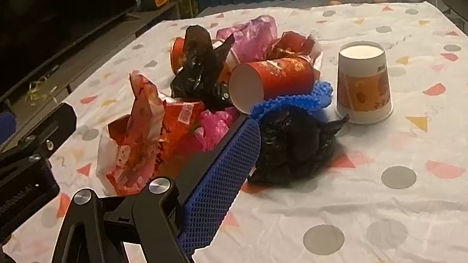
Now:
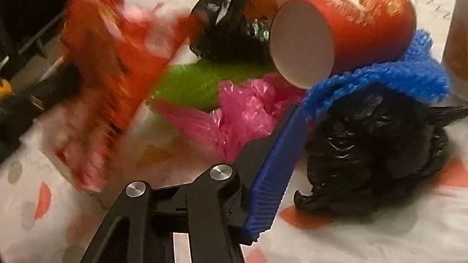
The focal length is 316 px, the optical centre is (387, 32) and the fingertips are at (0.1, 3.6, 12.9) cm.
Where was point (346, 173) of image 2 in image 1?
[272, 155]
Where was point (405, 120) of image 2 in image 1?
[301, 123]
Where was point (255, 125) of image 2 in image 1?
[223, 133]
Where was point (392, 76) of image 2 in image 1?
[294, 100]
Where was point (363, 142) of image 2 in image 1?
[280, 136]
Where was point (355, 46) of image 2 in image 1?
[275, 89]
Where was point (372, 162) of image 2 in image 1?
[287, 149]
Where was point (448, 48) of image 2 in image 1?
[338, 91]
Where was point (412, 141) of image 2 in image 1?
[307, 136]
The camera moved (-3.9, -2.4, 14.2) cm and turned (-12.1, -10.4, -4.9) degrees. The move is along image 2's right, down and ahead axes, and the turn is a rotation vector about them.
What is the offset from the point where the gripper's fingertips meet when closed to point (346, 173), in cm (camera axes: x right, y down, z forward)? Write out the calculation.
Same point in image 1: (272, 155)
Lens distortion: too large to triangulate
Depth: about 14.0 cm
Right of the camera: about -1.9 cm
Down from the camera: about 6.7 cm
From the fingertips = (right, down, depth) - fingertips = (-1.9, 6.7, 14.0) - (0.1, 3.6, 12.9) = (-2.0, 3.1, 1.1) cm
Between the fingers? no
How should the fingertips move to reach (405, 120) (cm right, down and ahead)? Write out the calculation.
Same point in image 1: (301, 123)
Lens distortion: too large to triangulate
Depth: about 14.3 cm
Right of the camera = (x - centre x) * depth / focal length = (405 - 387) * 14.3 / 316 = 0.8 cm
Down from the camera = (y - centre y) * depth / focal length = (120 - 32) * 14.3 / 316 = 4.0 cm
From the fingertips = (right, down, depth) - fingertips = (0.8, 4.0, 14.3) - (0.1, 3.6, 12.9) = (0.7, 0.4, 1.4) cm
Between the fingers? maybe
